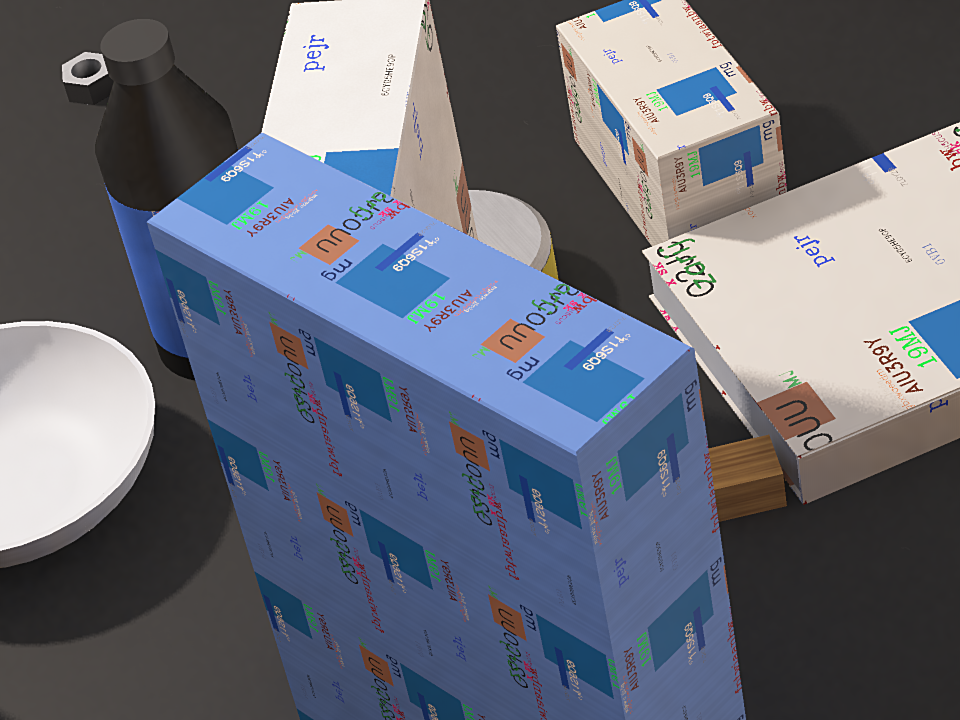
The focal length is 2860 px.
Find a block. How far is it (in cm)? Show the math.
Position in the image: (746, 478)
Opposite edges: (737, 442), (754, 513)
Apparent size = √((754 − 737)² + (513 − 442)²) = 73 px
Physical size ≈ 3.1 cm
Depth = focal length × physical size / apparent size = 2860 × 3.1 / 73 = 121.5 cm
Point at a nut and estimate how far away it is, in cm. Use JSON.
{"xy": [86, 79], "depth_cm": 149.7}
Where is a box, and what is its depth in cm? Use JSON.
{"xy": [668, 116], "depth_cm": 130.8}
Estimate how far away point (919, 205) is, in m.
1.304
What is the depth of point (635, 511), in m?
0.910
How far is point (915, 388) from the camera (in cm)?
122.1
